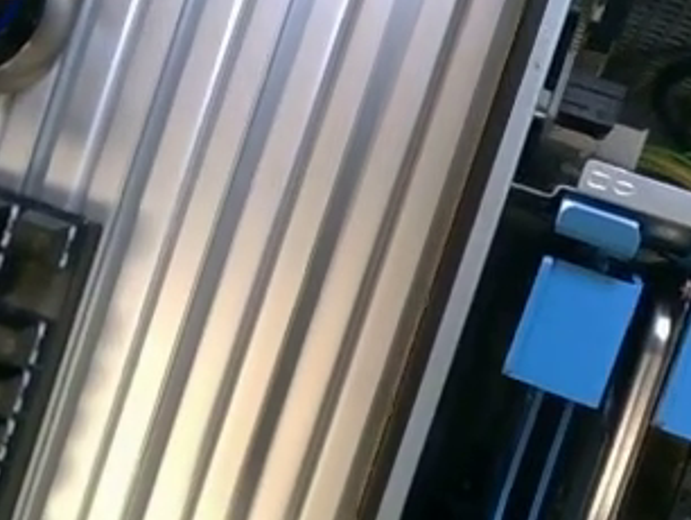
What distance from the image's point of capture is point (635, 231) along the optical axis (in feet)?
0.555

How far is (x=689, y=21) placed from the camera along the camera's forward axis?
0.736 ft

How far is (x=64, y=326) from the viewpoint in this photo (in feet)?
1.163

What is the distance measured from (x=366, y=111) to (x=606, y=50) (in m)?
0.152

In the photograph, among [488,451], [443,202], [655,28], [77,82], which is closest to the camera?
[488,451]

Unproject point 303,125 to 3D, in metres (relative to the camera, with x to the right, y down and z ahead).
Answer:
(-0.016, -0.053, 0.354)

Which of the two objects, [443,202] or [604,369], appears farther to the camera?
[443,202]

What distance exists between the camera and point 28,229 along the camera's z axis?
0.336 metres

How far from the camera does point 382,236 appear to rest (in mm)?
348

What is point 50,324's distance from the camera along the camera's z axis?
0.348m

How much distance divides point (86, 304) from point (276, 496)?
0.108m

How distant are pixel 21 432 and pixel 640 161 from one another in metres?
0.251

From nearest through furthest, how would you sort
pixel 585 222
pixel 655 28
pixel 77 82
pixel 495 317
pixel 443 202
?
pixel 585 222 → pixel 495 317 → pixel 655 28 → pixel 443 202 → pixel 77 82

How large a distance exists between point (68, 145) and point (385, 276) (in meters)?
0.138

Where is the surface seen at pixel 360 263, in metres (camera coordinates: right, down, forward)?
(0.006, 0.001, 0.350)

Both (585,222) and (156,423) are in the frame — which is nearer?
(585,222)

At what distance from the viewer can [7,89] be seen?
0.369 m

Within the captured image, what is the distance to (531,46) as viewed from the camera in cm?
16.8

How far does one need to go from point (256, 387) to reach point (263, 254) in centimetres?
5.3

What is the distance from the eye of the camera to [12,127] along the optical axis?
14.64 inches

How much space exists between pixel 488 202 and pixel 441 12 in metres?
0.198

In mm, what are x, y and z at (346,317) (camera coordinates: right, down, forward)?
(1, 23, 350)

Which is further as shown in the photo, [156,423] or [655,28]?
[156,423]
